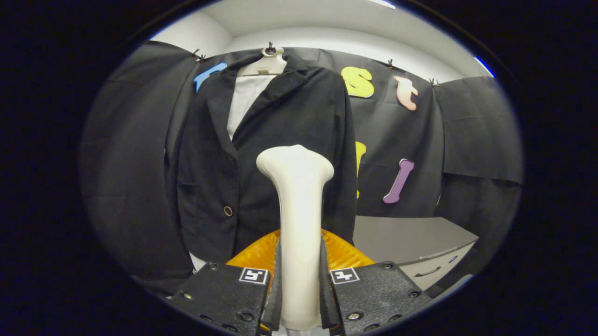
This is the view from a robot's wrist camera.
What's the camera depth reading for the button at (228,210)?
26.2 cm
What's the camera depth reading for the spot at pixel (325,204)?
32.9 cm
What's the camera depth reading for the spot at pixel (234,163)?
26.8 cm
